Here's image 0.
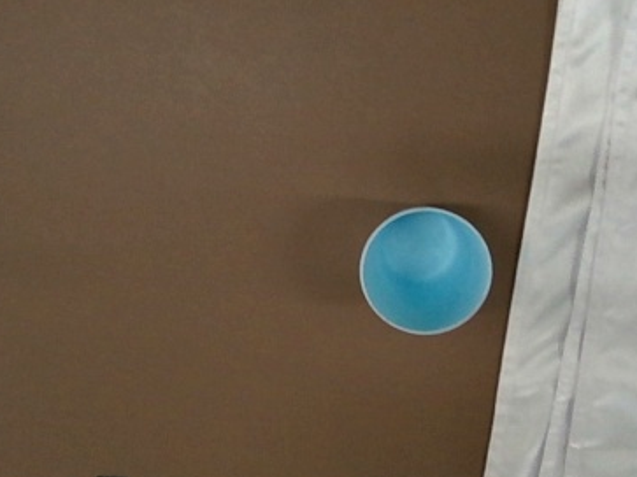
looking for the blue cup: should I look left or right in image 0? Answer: right
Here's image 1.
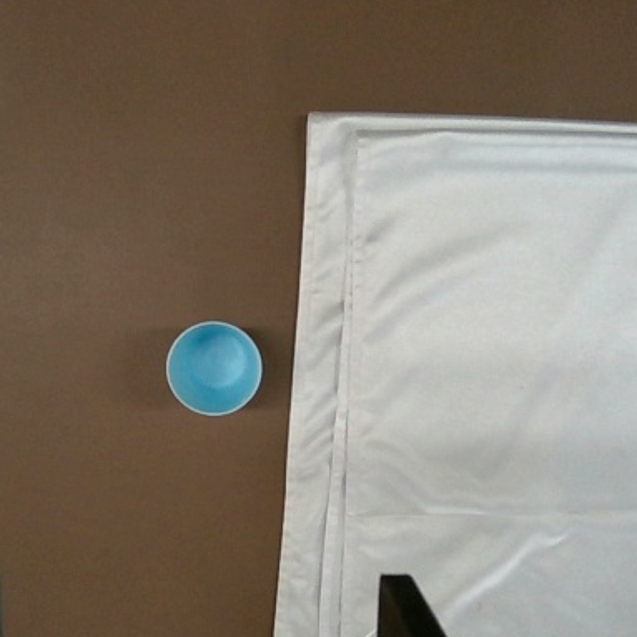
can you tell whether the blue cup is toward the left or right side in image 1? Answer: left
